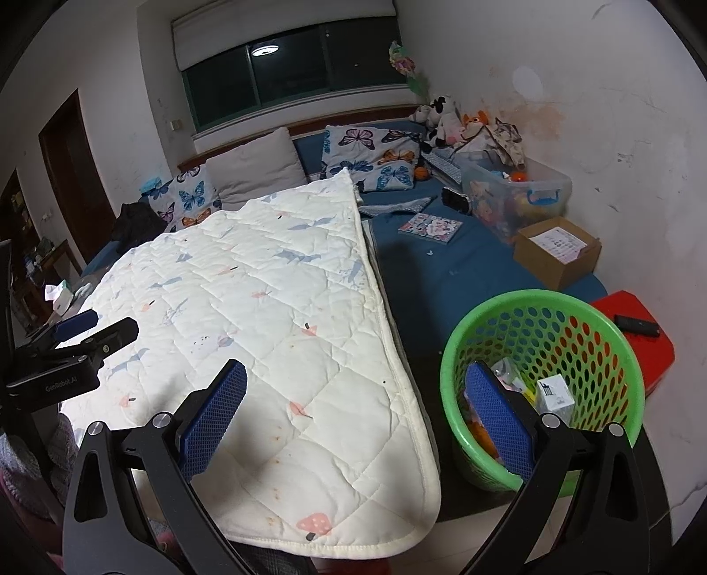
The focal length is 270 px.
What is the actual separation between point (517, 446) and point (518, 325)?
332mm

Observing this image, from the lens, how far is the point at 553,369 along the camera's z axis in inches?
13.40

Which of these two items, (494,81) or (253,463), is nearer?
(253,463)

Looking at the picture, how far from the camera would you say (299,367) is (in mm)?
255

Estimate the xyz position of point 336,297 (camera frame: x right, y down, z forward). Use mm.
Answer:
(-24, 14, 326)

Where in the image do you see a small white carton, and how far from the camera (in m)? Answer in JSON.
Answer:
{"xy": [555, 394], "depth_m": 0.269}

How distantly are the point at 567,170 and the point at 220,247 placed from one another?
1104mm

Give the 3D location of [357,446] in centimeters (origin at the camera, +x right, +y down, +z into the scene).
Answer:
(0.1, 12.5, 18.6)

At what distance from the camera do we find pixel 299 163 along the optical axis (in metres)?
1.542

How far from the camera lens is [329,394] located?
0.748 feet

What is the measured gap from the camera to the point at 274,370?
0.841 feet

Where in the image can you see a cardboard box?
(555, 252)

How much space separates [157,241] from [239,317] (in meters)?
0.567

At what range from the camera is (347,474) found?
6.64 inches

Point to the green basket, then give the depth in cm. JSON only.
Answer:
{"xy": [455, 354], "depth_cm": 27.6}

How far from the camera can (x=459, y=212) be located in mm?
1072

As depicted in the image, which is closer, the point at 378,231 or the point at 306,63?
the point at 378,231

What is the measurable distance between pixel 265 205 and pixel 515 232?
792 millimetres

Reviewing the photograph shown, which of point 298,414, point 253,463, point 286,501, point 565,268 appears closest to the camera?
point 286,501

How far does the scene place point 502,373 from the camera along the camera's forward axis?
1.095 feet
